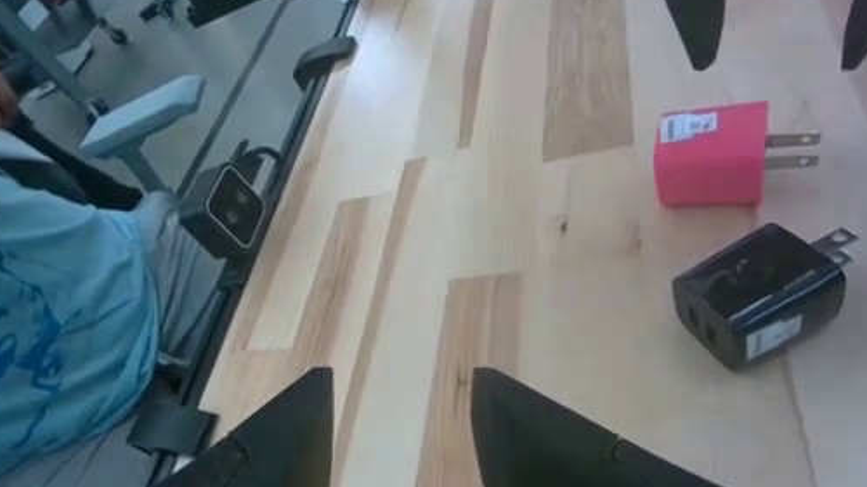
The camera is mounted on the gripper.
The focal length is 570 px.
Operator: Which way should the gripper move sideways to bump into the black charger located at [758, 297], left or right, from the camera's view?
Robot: Right
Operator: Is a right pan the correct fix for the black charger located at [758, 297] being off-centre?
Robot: Yes
